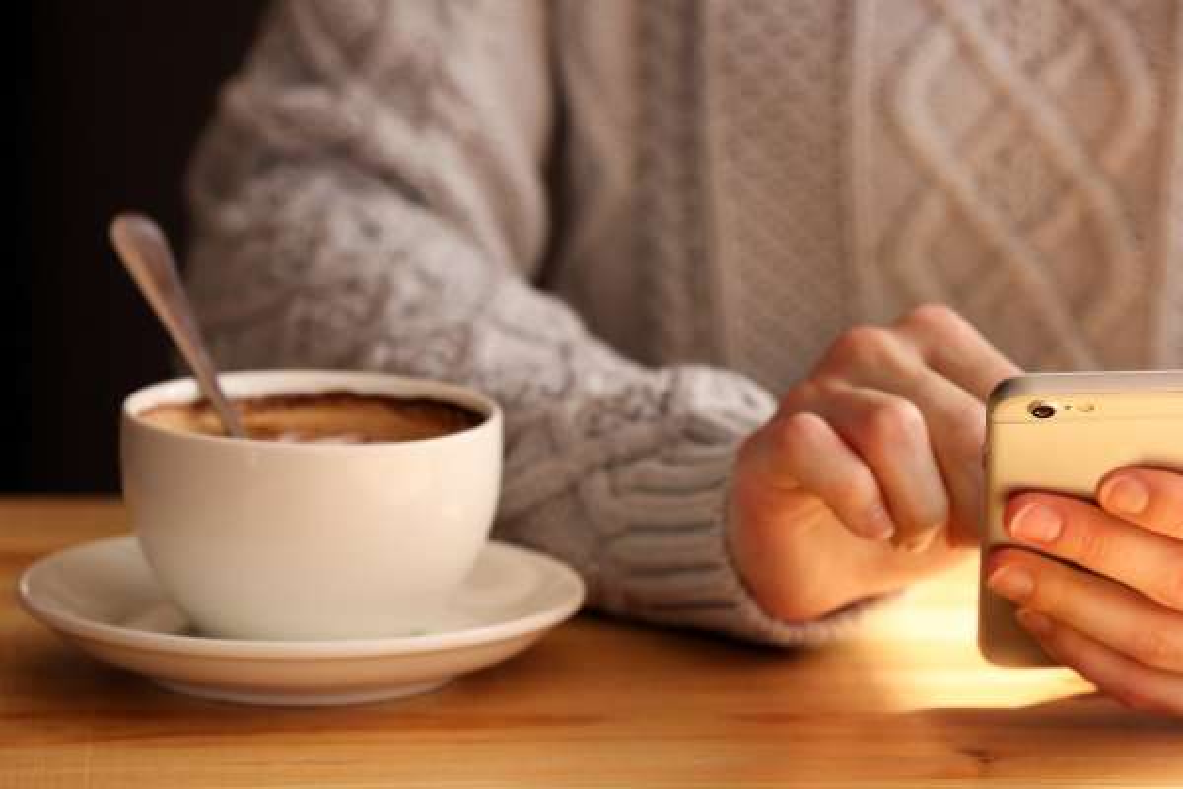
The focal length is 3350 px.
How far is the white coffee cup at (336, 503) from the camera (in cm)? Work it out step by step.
Opposite edges: (124, 498), (499, 498)
Real span across the view ≈ 9.7 cm
Apparent span = 499 - 124 = 375 px
Distance = focal length × real span / apparent span = 3350 × 9.7 / 375 = 86.7 cm
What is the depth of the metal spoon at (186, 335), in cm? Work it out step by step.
Opposite edges: (120, 214), (244, 431)
Real span across the view ≈ 7.2 cm
Apparent span = √((244 - 120)² + (431 - 214)²) = 250 px
Distance = focal length × real span / apparent span = 3350 × 7.2 / 250 = 96.5 cm
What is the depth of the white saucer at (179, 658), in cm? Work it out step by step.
Opposite edges: (17, 594), (582, 605)
Real span across the view ≈ 14.6 cm
Apparent span = √((582 - 17)² + (605 - 594)²) = 565 px
Distance = focal length × real span / apparent span = 3350 × 14.6 / 565 = 86.6 cm
